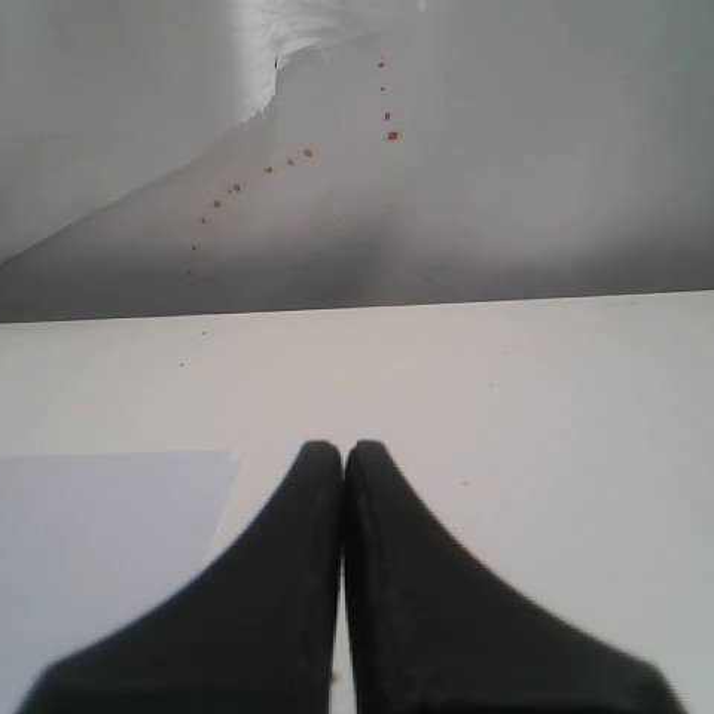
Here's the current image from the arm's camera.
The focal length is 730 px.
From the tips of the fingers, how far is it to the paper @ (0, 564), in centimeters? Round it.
42 cm
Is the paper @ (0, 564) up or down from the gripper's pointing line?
down
